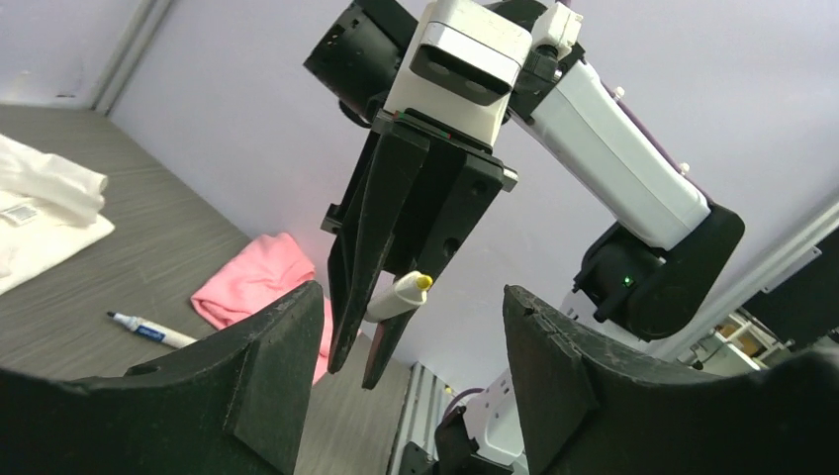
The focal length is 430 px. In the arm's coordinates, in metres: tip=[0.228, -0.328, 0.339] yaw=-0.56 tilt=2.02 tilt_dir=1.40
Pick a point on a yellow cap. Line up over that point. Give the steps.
Yellow cap: at (420, 282)
Going straight down, the gripper lands: below the image
Offset right in the image ≈ 0.011 m
Offset up in the image ≈ 0.042 m
Image right, in the arm's axes = (cos(yaw), sin(yaw)) = (cos(-0.56), sin(-0.56)) = (0.847, -0.531)
Image up, in the arm's axes = (-sin(yaw), cos(yaw)) = (0.531, 0.847)
Move = offset right × image right + offset up × image up = 0.011 × (0.847, -0.531) + 0.042 × (0.531, 0.847) = (0.032, 0.030) m
Goal = tip + move = (0.228, -0.328) + (0.032, 0.030) = (0.260, -0.298) m
Distance to move = √(0.032² + 0.030²) = 0.044 m
Lined up before the move (within 0.02 m)? 0.044 ≥ 0.02, so no
